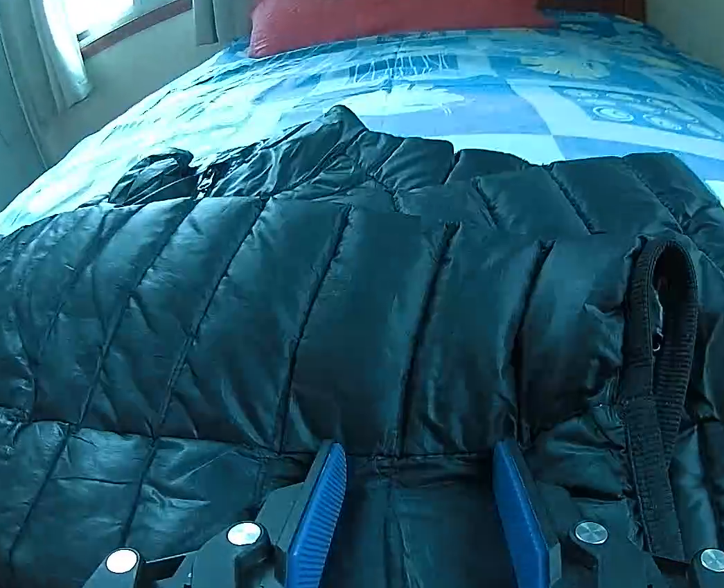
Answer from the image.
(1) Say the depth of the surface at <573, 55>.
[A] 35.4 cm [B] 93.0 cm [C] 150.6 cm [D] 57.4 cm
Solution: [D] 57.4 cm
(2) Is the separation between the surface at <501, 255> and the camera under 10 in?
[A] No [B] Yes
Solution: [B] Yes
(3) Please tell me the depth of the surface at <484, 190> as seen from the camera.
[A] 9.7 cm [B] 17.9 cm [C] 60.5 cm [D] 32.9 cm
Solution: [B] 17.9 cm
